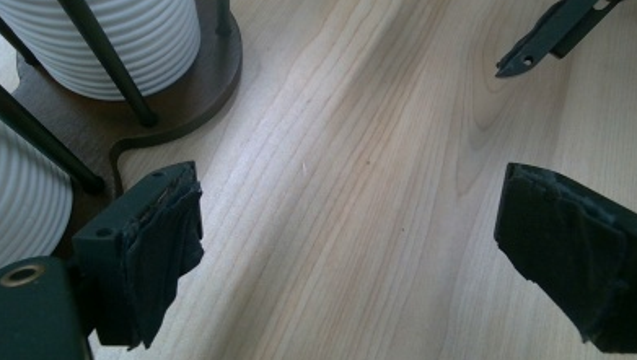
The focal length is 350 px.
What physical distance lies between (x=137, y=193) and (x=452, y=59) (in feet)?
0.68

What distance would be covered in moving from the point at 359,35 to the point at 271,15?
0.06m

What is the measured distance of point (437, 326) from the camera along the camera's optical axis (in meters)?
0.16

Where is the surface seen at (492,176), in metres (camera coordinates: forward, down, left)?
(0.196, -0.002, -0.096)

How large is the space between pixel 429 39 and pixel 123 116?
0.18 m

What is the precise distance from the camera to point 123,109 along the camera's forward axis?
0.16 meters

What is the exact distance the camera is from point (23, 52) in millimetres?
157

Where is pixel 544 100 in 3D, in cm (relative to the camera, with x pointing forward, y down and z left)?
(22.2, -5.0, -14.2)

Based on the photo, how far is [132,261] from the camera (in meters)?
0.06

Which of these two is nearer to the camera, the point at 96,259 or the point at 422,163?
the point at 96,259

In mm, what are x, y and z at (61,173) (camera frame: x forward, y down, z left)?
(137, -3, 101)

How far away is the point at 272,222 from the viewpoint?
167 mm

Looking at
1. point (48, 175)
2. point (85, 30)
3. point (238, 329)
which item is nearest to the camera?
point (85, 30)

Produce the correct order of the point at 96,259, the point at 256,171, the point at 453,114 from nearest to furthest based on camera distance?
1. the point at 96,259
2. the point at 256,171
3. the point at 453,114

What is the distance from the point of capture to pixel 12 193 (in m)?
0.11

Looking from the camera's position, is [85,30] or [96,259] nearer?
[96,259]

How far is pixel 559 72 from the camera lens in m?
0.23

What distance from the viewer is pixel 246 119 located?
185mm

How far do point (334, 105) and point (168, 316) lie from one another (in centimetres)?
13.1

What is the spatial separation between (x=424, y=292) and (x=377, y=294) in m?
0.02

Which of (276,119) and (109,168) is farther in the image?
(276,119)

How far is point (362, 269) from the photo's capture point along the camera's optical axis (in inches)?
6.53

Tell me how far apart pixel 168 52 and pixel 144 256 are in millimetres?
120
